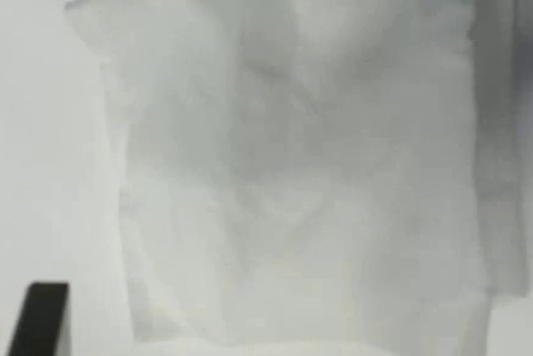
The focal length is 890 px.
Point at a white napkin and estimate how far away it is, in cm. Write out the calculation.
Pixel: (303, 49)
Edge pixels: (114, 154), (513, 142)
Size in the image = sqrt((513 - 114)^2 + (154 - 142)^2) = 399 px
Physical size ≈ 10.6 cm
Depth = focal length * physical size / size in the image = 890 * 10.6 / 399 = 23.6 cm
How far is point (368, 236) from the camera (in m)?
0.24
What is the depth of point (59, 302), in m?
0.15
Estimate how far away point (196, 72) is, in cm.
23.9
